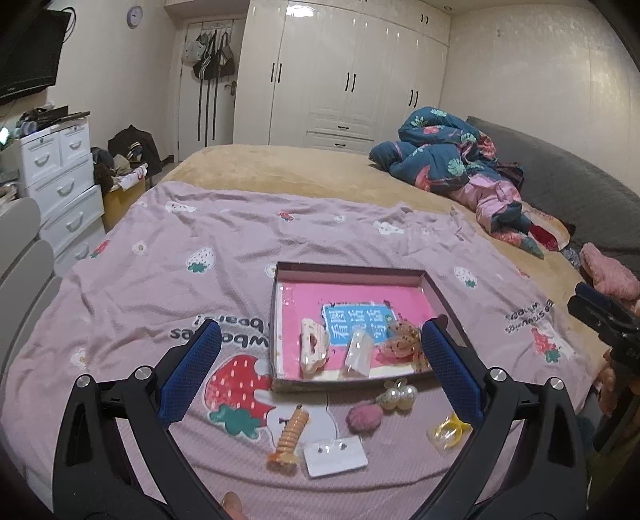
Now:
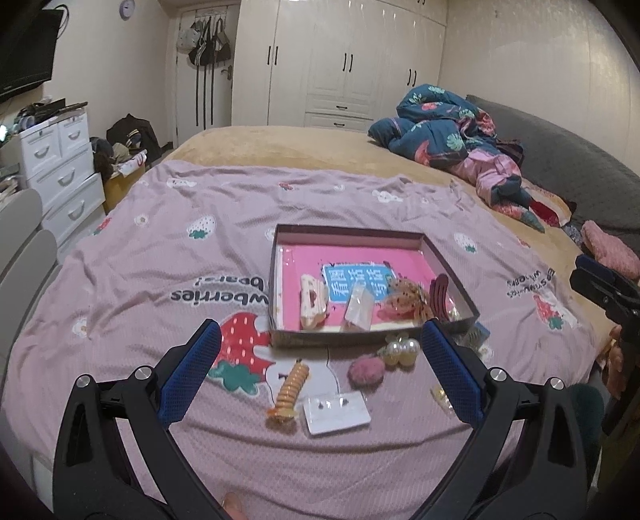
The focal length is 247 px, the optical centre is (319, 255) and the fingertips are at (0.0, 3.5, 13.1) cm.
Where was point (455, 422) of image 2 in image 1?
[448, 461]
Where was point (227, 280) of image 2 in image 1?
[227, 320]
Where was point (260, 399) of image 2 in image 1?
[261, 444]
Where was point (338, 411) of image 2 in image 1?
[337, 454]
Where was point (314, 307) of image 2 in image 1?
[314, 353]
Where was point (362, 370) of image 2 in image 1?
[361, 417]
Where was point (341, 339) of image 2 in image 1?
[340, 385]
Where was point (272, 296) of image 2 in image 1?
[272, 339]
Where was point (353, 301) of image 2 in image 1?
[352, 346]
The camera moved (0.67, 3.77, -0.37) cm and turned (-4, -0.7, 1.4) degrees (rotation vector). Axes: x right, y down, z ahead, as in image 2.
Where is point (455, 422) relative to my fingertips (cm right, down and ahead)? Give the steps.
Match in image 1: (448, 461)
Lens distortion: too large to triangulate
Depth by eye ≈ 20.7 cm
Right of the camera ≈ 16.0 cm
Down from the camera ≈ 19.7 cm
From the fingertips = (right, down, depth) - fingertips = (16.0, 19.7, 20.7) - (0.0, 3.5, 13.1) = (16.0, 16.2, 7.6) cm
If I closed now, would that point be between the fingertips? no
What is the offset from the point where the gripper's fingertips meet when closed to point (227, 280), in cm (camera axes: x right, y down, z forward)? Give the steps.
Match in image 1: (227, 320)
Lens distortion: too large to triangulate
Depth by eye ≈ 34.1 cm
Right of the camera ≈ -13.4 cm
Down from the camera ≈ 3.7 cm
From the fingertips = (right, down, depth) - fingertips = (-13.4, 3.7, 34.1) - (0.0, 3.5, 13.1) = (-13.4, 0.2, 21.0) cm
If I closed now, would that point be between the fingertips? no
